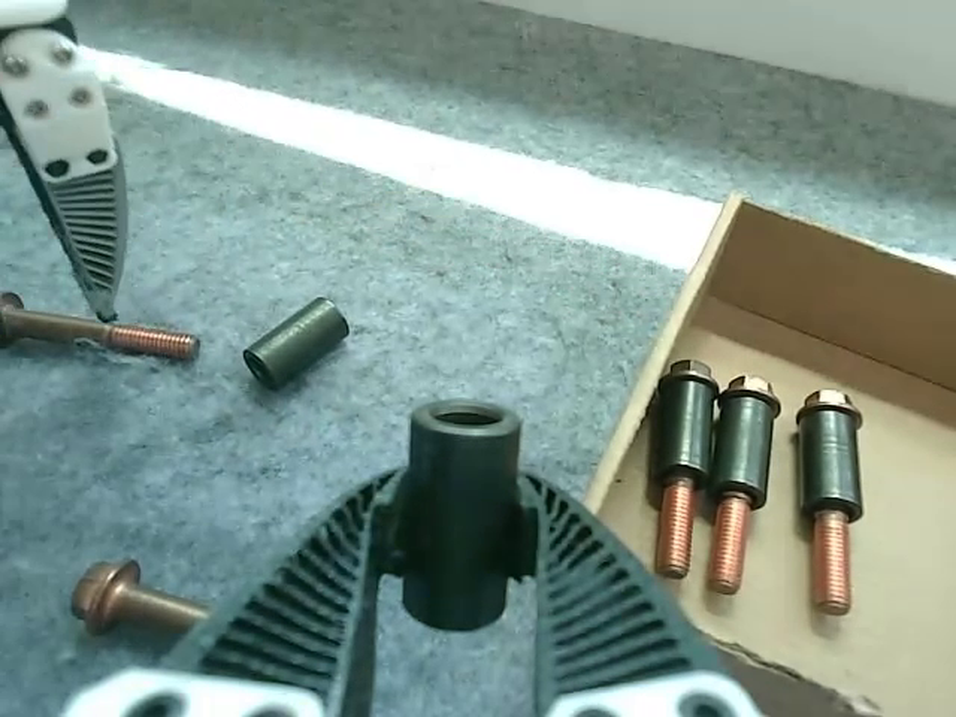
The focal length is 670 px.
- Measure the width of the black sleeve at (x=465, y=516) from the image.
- 2.2 centimetres
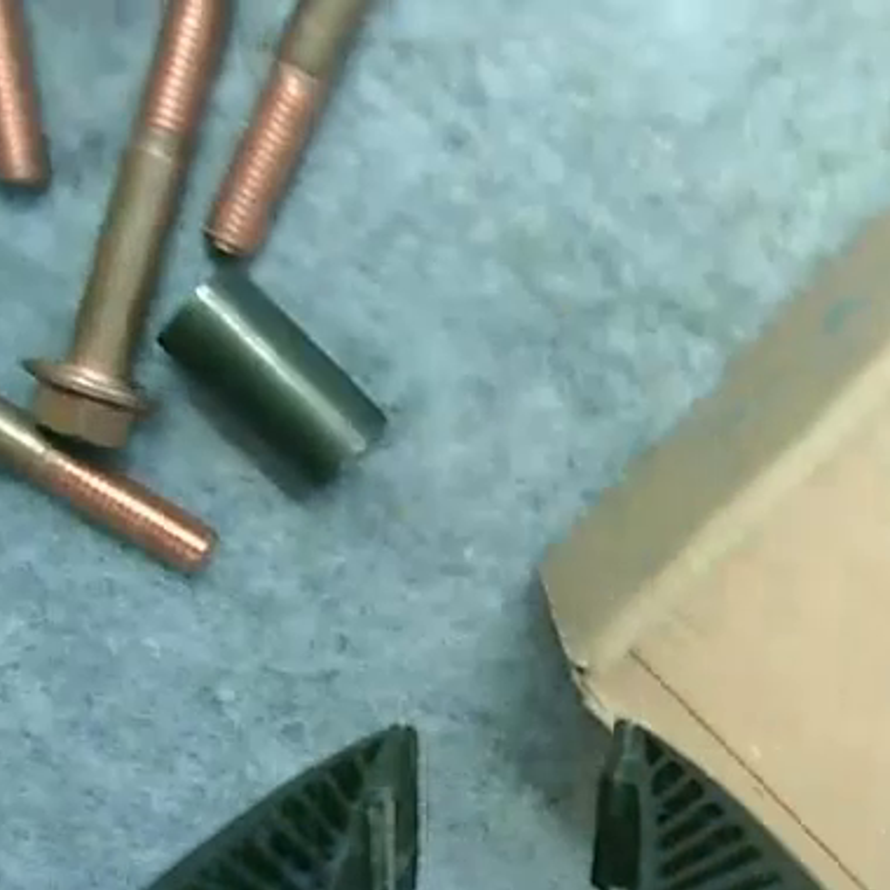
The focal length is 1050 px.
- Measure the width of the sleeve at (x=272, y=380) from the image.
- 1.6 centimetres
